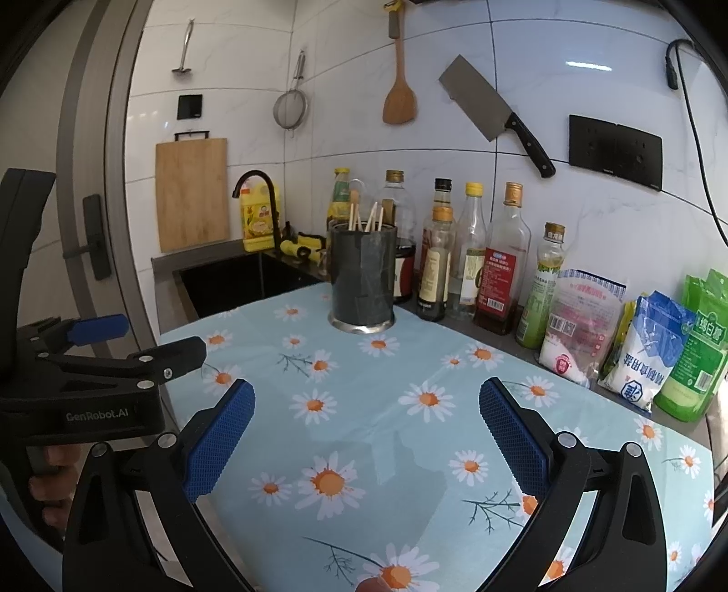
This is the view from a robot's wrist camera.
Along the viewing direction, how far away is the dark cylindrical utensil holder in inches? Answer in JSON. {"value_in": 16.1}
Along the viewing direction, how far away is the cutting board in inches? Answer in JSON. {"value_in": 30.0}
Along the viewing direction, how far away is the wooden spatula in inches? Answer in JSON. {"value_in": 20.1}
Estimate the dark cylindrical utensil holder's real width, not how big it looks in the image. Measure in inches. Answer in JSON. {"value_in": 4.0}
